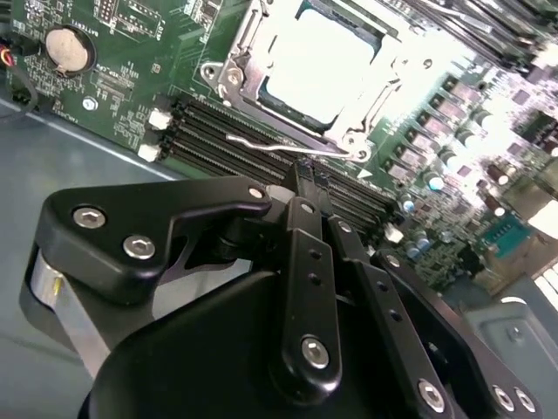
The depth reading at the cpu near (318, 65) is 17 centimeters.
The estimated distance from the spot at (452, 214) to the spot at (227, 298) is 19 centimeters.
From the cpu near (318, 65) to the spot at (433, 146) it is 8 centimeters.
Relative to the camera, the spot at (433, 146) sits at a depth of 19 centimeters.
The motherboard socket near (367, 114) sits 18 centimeters from the camera.
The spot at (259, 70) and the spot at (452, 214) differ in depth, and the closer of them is the spot at (259, 70).
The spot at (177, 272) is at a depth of 10 centimeters.
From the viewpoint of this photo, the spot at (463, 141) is 19 centimeters away.
